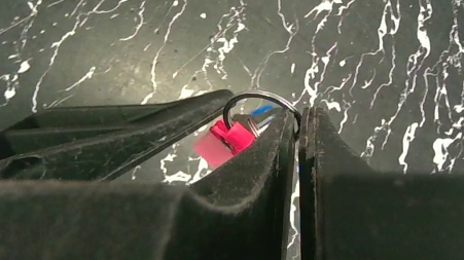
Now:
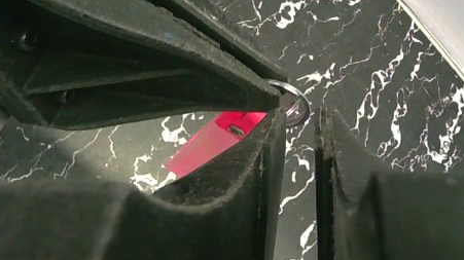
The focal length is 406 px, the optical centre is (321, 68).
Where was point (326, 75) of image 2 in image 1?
[336, 0]
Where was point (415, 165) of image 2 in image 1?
[448, 68]
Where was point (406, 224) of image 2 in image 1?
on the gripper
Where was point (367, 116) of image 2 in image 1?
[390, 32]
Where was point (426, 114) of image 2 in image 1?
[453, 7]
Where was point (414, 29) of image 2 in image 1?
out of view
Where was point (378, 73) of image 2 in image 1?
out of view
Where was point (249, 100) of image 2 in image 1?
moved
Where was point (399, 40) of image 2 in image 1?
out of view
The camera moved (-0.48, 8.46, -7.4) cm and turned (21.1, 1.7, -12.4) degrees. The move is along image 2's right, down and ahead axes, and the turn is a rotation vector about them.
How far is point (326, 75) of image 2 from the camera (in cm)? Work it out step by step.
Same point in image 1: (336, 0)
Lens distortion: small
Corrected for the turn = (336, 0) rotated by (-21.1, -1.7, 12.4) degrees = (322, 154)
Parallax in y = 154 − 75 = 79 px
Pixels from centre = 154 − 68 = 86 px
Depth = (focal length × move down − pixels from centre × move ahead) ÷ parallax = (406 × 8.46 − 86 × (-7.4)) ÷ 79 = (3434.76 − (-636.4)) ÷ 79 = 4071.16 ÷ 79 = 51.5 cm
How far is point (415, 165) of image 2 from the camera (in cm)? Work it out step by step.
Same point in image 1: (448, 68)
Lens distortion: small
Corrected for the turn = (448, 68) rotated by (-21.1, -1.7, 12.4) degrees = (425, 252)
Parallax in y = 252 − 165 = 87 px
Pixels from centre = 252 − 68 = 184 px
Depth = (focal length × move down − pixels from centre × move ahead) ÷ parallax = (406 × 8.46 − 184 × (-7.4)) ÷ 87 = (3434.76 − (-1361.6)) ÷ 87 = 4796.36 ÷ 87 = 55.1 cm
